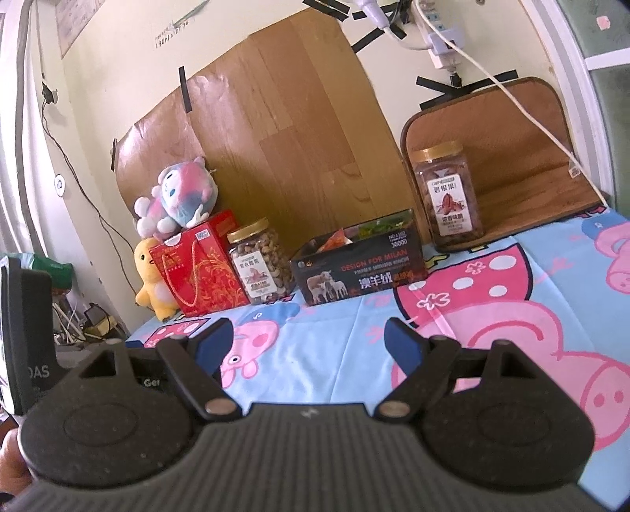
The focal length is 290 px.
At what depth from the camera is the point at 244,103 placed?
568 mm

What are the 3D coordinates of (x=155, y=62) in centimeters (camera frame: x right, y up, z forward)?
(-40.3, 50.8, 58.5)

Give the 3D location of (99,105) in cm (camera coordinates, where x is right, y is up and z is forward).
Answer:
(-67.1, 47.7, 68.4)

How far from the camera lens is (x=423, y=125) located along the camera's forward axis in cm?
48.1

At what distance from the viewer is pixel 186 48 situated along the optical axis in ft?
1.808

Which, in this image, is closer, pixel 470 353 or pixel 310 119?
pixel 470 353

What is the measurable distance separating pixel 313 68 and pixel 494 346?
0.582m

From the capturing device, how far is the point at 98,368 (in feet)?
0.220

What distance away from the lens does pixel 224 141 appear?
62.2 centimetres

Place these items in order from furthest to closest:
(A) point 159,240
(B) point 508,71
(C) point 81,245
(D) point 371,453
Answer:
1. (C) point 81,245
2. (A) point 159,240
3. (B) point 508,71
4. (D) point 371,453

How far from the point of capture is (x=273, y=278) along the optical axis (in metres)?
0.553

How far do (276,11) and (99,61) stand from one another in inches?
25.29

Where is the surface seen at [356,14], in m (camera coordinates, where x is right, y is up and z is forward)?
(0.099, 0.472, 0.435)

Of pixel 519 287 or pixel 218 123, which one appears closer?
pixel 519 287

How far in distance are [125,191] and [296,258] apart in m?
0.641

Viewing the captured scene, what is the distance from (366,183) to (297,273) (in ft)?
0.805

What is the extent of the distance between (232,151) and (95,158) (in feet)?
1.858

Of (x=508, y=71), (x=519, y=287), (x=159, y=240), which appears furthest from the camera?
(x=159, y=240)

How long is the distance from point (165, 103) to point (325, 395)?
74.2 cm

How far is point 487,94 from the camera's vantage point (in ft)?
1.355

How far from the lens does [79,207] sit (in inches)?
28.98

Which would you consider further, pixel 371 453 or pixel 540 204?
pixel 540 204

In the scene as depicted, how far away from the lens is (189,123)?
0.626m
